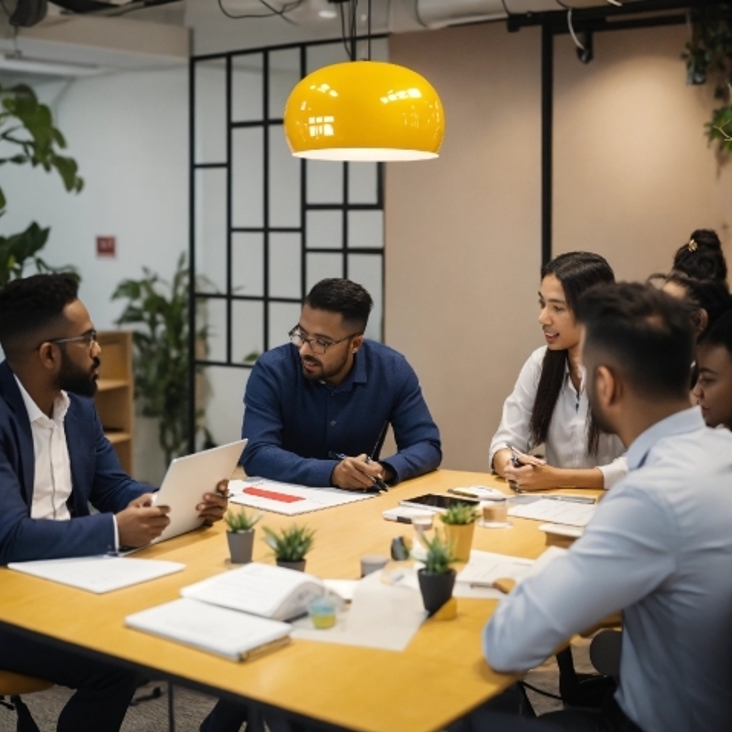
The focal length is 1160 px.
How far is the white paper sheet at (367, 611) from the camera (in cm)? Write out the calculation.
Edges: (291, 623), (412, 638)
Real size ≈ 24.1 cm
Apparent size = sqrt((412 - 291)^2 + (638 - 623)^2) = 122 px
Depth = focal length * real size / apparent size = 1160 * 24.1 / 122 = 229.1 cm
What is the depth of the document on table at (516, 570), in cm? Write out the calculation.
Edges: (454, 594), (565, 551)
Real size ≈ 26.4 cm
Apparent size = sqrt((565 - 454)^2 + (594 - 551)^2) = 119 px
Depth = focal length * real size / apparent size = 1160 * 26.4 / 119 = 257.3 cm
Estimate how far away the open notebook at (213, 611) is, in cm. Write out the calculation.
Edges: (125, 624), (324, 588)
Real size ≈ 39.7 cm
Apparent size = sqrt((324 - 125)^2 + (624 - 588)^2) = 202 px
Depth = focal length * real size / apparent size = 1160 * 39.7 / 202 = 228.0 cm
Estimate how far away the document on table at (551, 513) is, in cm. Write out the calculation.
Edges: (510, 507), (591, 518)
Real size ≈ 22.8 cm
Apparent size = sqrt((591 - 510)^2 + (518 - 507)^2) = 82 px
Depth = focal length * real size / apparent size = 1160 * 22.8 / 82 = 322.5 cm
